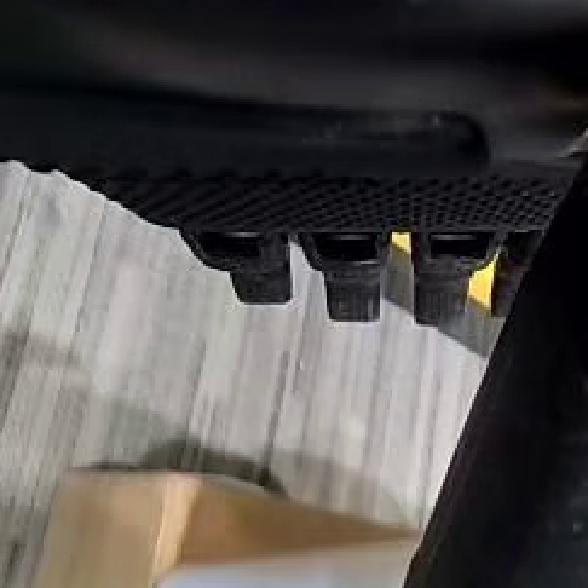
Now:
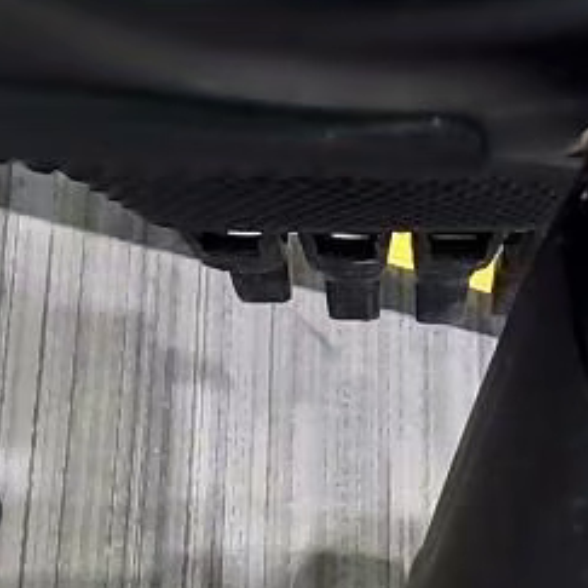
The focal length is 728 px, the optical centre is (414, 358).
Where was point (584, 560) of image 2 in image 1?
on the gripper
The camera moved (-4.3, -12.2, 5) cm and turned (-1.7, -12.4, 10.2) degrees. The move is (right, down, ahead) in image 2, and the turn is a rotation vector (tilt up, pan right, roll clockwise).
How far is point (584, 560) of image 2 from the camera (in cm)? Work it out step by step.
In image 1: it moves with the camera, so can't triangulate
Depth ≈ 6.4 cm
